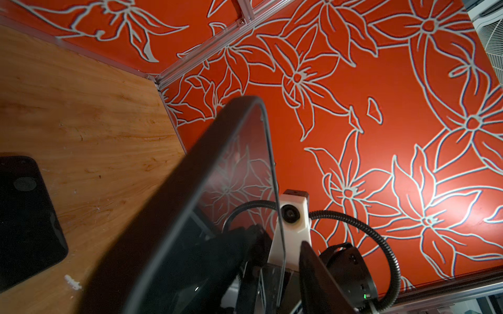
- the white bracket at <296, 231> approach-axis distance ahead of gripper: 0.07 m.
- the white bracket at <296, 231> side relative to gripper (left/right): Right.
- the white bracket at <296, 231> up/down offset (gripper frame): Down by 0.07 m.
